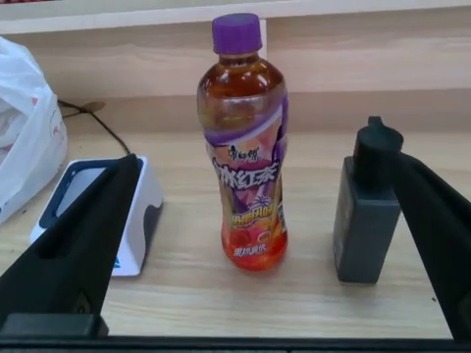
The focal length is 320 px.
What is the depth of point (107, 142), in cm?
53.3
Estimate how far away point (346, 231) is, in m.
0.253
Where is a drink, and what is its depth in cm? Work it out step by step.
Position in the image: (245, 147)
Opposite edges: (205, 142), (287, 142)
Apparent size = 287 - 205 = 82 px
Real size ~ 5.7 cm
Depth = focal length * real size / apparent size = 320 * 5.7 / 82 = 22.2 cm
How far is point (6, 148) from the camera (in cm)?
54.5
